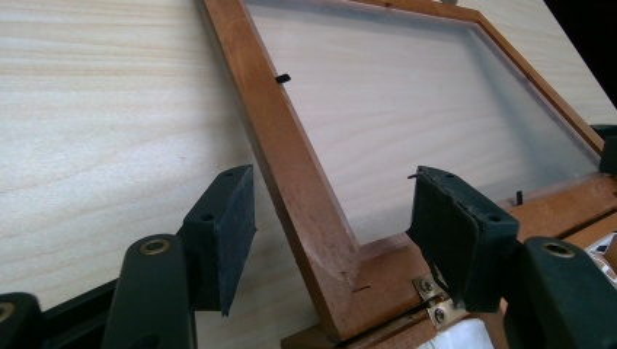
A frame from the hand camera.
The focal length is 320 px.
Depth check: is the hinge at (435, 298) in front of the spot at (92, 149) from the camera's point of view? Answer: Yes.
